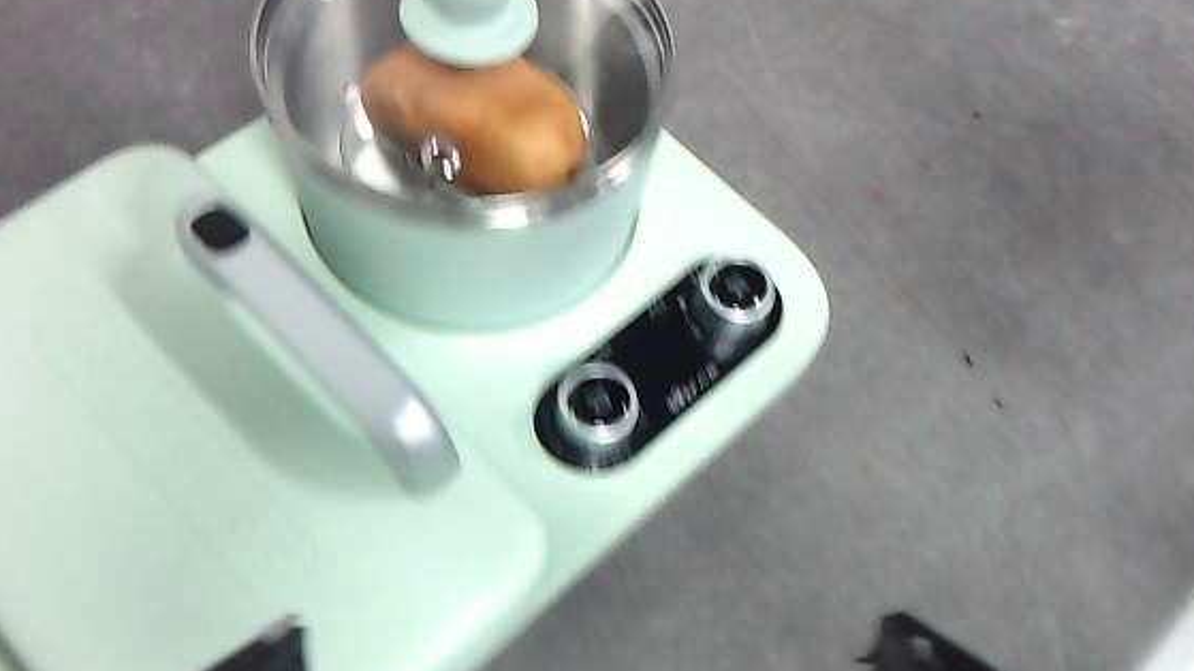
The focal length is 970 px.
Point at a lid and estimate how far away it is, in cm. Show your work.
Pixel: (462, 35)
Edges: (254, 21), (663, 98)
Size in the image = √((663 - 254)² + (98 - 21)²) = 416 px
Physical size ≈ 15.7 cm
Distance from the camera = focal length · physical size / size in the image = 970 · 15.7 / 416 = 36.6 cm
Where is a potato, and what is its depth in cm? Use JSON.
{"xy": [475, 120], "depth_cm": 37.5}
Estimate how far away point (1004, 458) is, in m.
0.483
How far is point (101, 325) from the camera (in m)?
0.377
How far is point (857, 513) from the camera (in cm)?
46.4
